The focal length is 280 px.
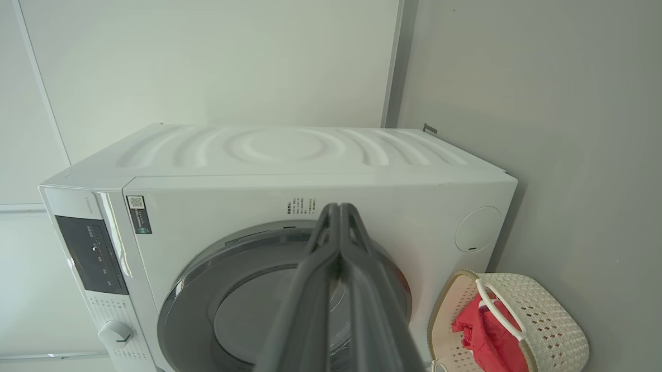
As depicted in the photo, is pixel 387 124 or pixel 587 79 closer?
pixel 587 79

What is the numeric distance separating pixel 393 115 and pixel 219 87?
591 mm

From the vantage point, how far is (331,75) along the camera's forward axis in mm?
924

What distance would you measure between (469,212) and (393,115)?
611 mm

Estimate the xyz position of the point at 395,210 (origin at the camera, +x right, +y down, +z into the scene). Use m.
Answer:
(0.105, 0.041, 0.448)

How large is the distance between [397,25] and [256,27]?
17.18 inches

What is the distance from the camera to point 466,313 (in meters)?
0.497

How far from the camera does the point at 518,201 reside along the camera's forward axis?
52.7 centimetres

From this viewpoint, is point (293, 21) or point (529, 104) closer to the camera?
point (529, 104)

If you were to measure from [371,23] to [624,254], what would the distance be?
2.787 feet

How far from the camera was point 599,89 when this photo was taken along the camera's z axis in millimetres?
400

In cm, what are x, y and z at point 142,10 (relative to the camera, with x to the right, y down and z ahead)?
(-52.3, -48.9, 77.2)

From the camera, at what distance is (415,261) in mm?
488

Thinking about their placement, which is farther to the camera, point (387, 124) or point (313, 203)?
point (387, 124)

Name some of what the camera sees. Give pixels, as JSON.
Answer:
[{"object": "basket", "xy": [553, 327]}]

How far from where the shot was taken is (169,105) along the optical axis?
86.7cm

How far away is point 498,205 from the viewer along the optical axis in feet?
1.571

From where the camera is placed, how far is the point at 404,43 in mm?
931
